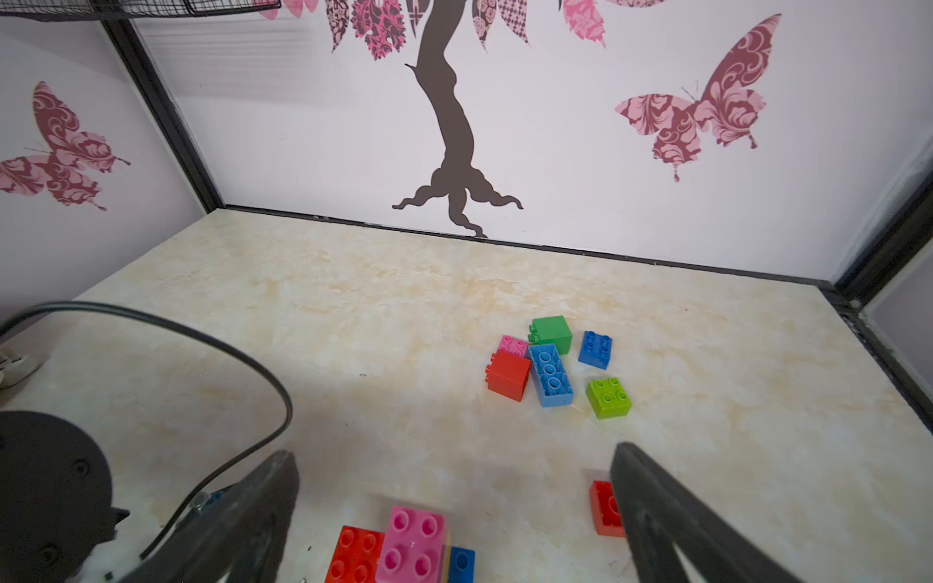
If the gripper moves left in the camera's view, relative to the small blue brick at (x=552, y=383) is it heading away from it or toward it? away from it
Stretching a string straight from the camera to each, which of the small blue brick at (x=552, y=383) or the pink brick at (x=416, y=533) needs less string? the pink brick
